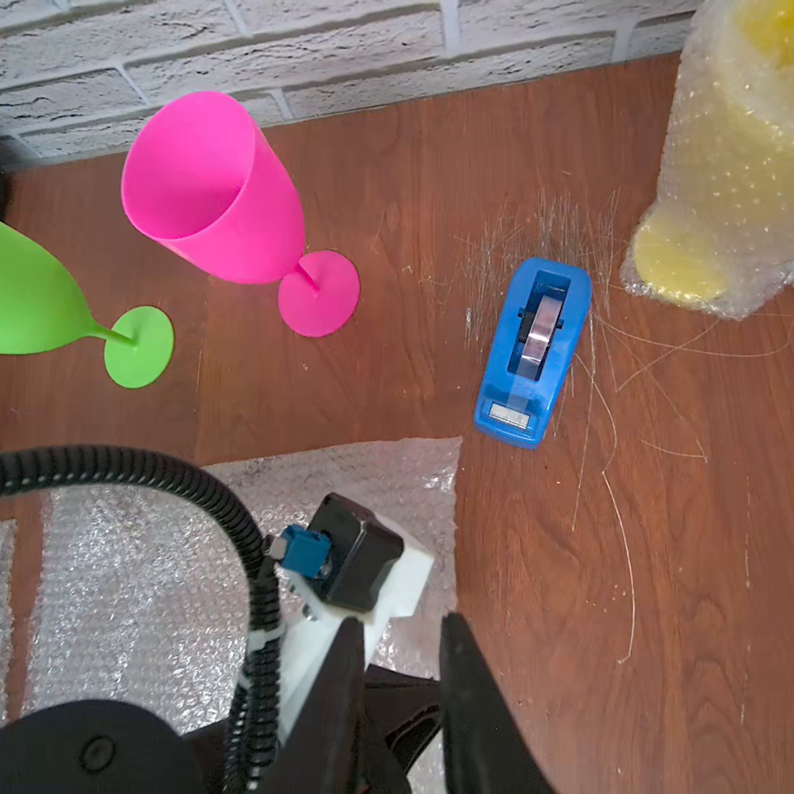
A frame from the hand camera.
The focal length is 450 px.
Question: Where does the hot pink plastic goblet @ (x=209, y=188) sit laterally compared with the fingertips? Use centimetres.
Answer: Left: 12.8 cm.

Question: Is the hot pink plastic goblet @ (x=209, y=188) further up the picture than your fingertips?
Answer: Yes.

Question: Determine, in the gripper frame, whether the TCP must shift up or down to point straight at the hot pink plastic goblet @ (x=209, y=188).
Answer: Up.

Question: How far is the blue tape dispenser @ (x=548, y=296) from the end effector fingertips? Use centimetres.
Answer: 25.7 cm.

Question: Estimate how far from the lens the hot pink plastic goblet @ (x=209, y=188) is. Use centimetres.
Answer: 28.4 cm.

